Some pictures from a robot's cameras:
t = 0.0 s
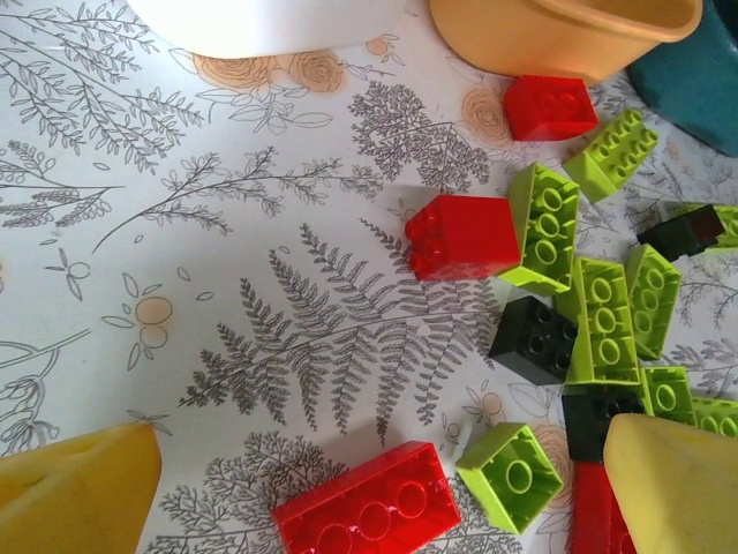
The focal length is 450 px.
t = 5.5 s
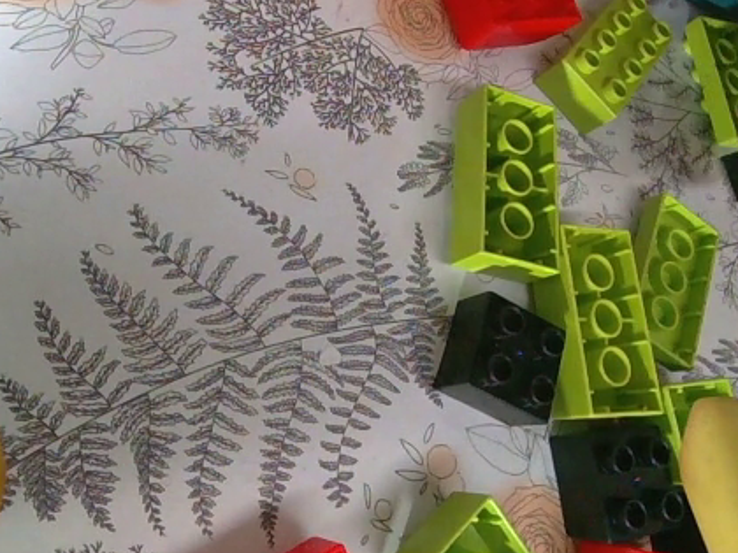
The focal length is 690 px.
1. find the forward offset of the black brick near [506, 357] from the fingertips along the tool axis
9.6 centimeters.
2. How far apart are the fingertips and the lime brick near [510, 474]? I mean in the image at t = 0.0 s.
12.3 centimeters.
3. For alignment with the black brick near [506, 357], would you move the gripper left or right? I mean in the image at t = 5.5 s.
Right.
